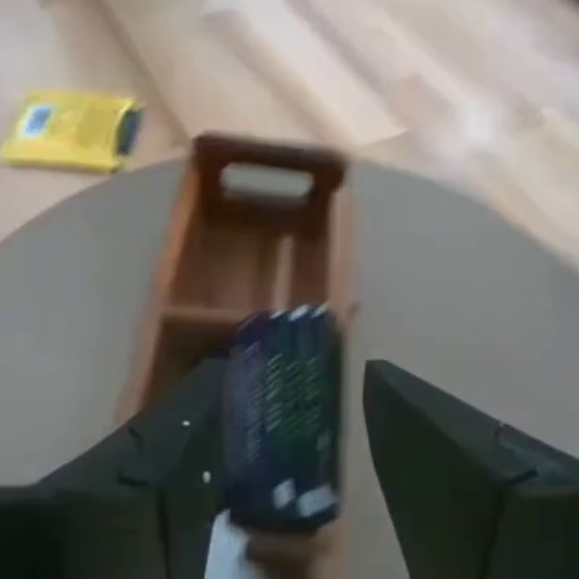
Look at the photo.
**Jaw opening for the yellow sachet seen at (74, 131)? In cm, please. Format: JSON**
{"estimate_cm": 7.4}

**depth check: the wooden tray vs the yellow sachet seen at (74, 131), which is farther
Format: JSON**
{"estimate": "yellow sachet"}

